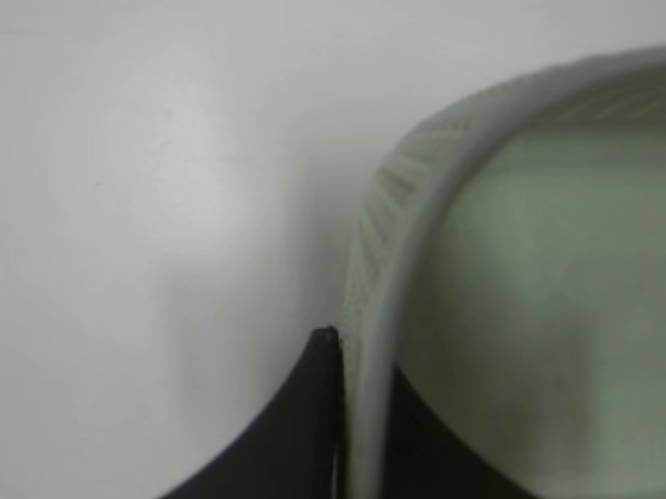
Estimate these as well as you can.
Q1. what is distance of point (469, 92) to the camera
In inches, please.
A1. roughly 8.0 inches

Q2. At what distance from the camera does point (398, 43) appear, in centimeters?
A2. roughly 19.5 centimeters

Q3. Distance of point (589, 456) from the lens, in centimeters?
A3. roughly 17.9 centimeters

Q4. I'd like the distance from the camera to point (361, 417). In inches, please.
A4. roughly 3.5 inches

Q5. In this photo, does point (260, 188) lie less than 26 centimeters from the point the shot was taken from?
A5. yes

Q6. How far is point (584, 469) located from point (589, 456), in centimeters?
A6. roughly 0.5 centimeters

